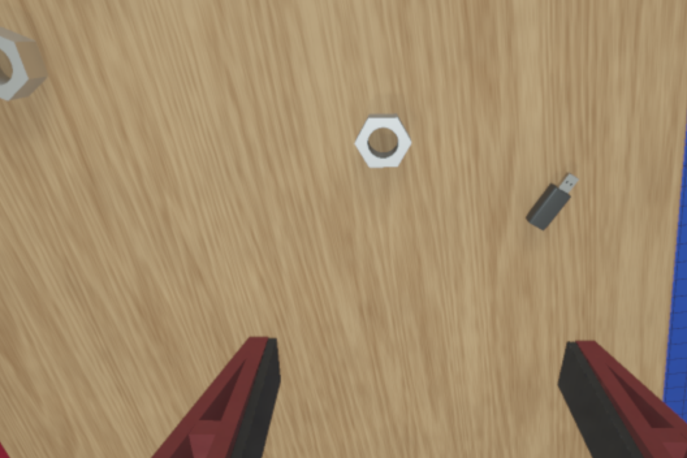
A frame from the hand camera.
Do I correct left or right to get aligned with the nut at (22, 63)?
left

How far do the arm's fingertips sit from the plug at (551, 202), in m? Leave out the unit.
0.255

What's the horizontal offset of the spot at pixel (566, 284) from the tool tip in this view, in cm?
right by 13.8

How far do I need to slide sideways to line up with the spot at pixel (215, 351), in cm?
left by 14.4

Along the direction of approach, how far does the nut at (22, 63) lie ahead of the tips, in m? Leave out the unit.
0.227

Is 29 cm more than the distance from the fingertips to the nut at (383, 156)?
Yes

